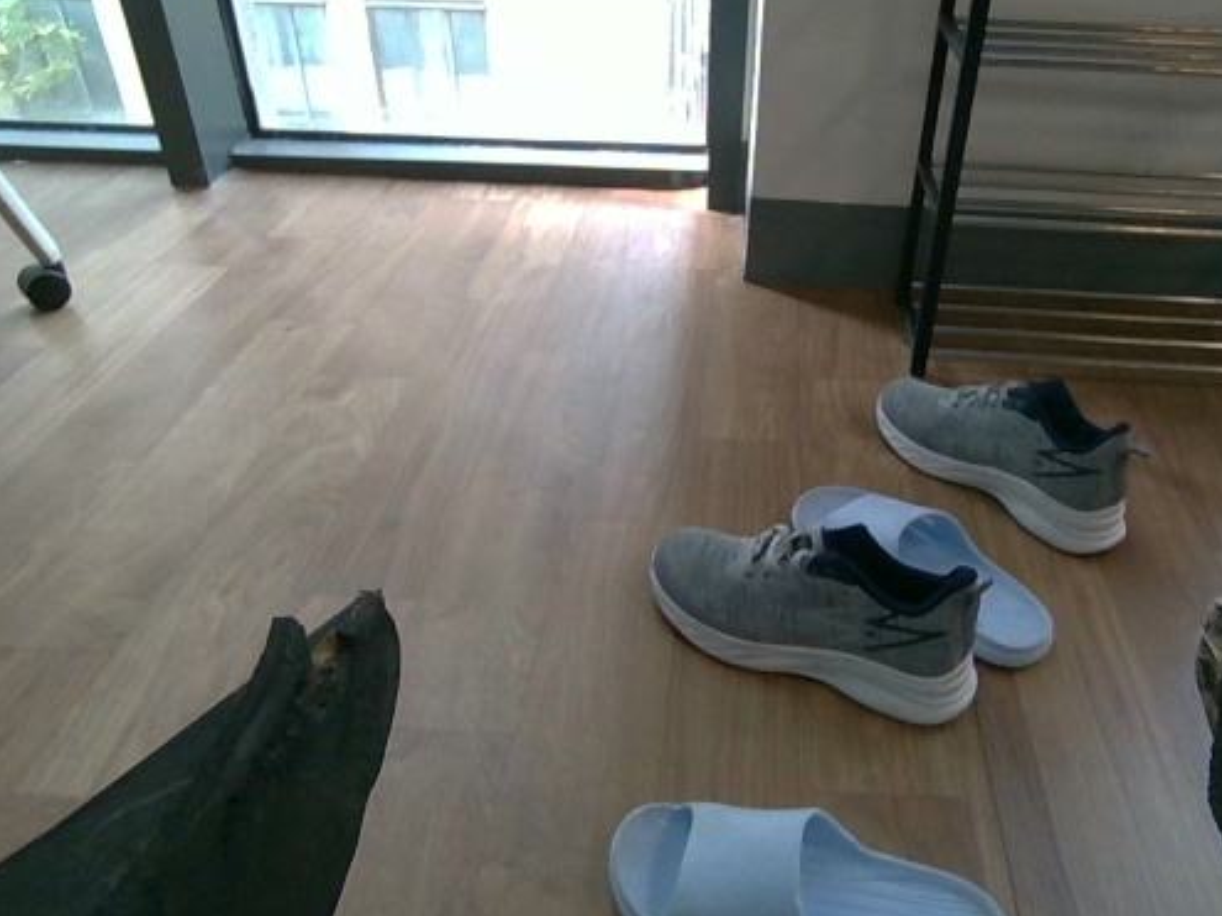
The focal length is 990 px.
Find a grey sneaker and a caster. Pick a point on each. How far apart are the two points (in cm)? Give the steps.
Grey sneaker: at (818, 603), depth ≈ 69.7 cm
Caster: at (45, 285), depth ≈ 123.1 cm
Offset across the image ≈ 95.7 cm
Depth offset = 123.1 − 69.7 = 53.4 cm
Total distance = √(offset across the image² + depth offset²) = √(95.7² + 53.4²) = 109.6 cm
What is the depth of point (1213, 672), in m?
0.10
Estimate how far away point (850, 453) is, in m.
0.96
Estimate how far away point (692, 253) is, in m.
1.39
